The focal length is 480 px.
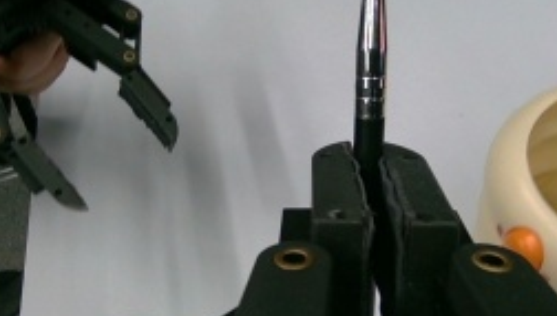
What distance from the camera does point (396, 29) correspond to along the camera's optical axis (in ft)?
1.229

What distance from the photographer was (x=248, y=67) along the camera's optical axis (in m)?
0.391

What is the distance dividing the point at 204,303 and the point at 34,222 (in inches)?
5.96

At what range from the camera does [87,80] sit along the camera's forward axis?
429mm

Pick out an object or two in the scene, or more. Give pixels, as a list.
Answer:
- thin black brush (370, 14)

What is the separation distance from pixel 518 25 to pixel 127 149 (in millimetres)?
309

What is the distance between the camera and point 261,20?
0.422 m

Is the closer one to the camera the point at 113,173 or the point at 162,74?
the point at 113,173

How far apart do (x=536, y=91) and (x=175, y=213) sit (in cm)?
25.4

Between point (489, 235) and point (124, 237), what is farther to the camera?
point (124, 237)

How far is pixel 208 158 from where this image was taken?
1.137 ft

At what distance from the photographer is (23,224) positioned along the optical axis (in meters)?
1.229

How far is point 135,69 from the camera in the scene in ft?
0.778

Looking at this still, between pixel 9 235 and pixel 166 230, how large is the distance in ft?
3.581

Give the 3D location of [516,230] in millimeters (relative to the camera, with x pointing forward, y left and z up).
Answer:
(165, -84, -26)

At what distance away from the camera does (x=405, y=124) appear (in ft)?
1.049

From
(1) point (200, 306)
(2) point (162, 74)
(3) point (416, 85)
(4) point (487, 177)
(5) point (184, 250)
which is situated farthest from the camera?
(2) point (162, 74)

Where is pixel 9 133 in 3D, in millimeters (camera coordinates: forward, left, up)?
(214, 115, 11)
